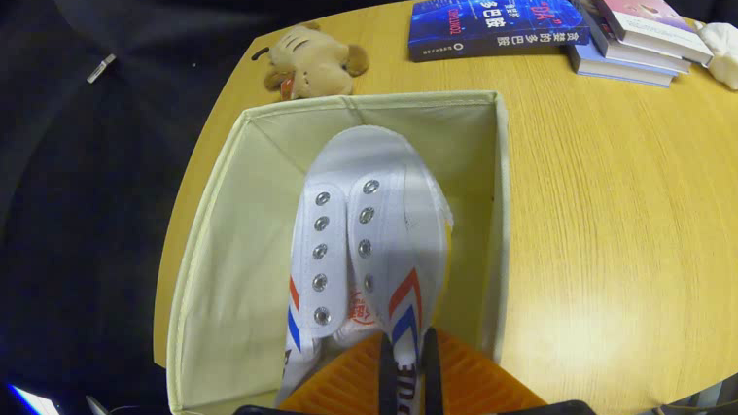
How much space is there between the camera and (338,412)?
78 mm

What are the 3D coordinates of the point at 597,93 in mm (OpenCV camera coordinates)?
(305, -183, 328)

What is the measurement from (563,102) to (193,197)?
1.957 ft

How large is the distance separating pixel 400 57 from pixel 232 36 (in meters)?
0.58

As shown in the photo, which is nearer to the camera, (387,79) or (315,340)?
(315,340)

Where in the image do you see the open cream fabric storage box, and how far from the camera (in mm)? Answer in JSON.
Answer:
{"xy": [220, 273], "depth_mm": 223}

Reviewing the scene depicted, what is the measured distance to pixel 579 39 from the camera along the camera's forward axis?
31.9cm

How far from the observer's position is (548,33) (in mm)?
328

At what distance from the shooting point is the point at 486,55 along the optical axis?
40.7 cm

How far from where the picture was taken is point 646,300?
213 mm

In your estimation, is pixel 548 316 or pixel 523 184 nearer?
pixel 548 316

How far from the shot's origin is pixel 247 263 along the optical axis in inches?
9.84

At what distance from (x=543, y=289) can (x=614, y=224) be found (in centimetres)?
11.3

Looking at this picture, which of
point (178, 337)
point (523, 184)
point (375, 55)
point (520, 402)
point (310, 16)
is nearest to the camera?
point (520, 402)

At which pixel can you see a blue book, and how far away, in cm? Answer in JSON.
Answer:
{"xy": [497, 22], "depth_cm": 36.3}

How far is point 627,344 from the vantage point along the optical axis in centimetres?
20.3

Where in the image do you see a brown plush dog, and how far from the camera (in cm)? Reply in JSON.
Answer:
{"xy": [312, 61], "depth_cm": 42.4}

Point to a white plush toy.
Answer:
(735,54)

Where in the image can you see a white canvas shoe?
[366, 234]

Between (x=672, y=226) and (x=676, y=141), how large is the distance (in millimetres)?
146

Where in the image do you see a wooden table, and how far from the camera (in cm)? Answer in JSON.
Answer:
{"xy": [657, 234], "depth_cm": 23.4}

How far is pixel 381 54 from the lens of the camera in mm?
491

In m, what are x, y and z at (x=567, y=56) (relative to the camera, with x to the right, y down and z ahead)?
(0.295, -0.271, 0.369)
